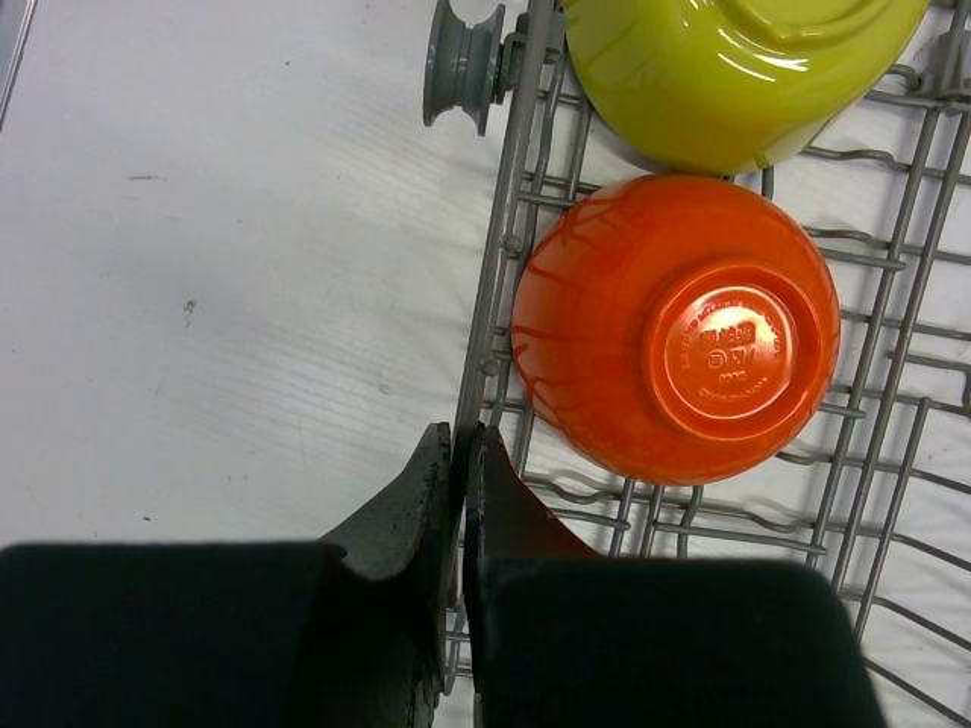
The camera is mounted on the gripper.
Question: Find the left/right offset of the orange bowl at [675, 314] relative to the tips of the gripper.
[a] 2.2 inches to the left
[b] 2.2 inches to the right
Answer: b

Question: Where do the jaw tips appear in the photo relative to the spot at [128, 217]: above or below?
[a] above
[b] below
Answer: b

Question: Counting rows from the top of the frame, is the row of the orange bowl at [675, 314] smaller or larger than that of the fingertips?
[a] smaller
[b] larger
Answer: a

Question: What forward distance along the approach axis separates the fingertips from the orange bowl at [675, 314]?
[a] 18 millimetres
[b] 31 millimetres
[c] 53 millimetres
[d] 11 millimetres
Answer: b

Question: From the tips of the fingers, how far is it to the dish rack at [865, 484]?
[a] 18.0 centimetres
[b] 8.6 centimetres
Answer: a

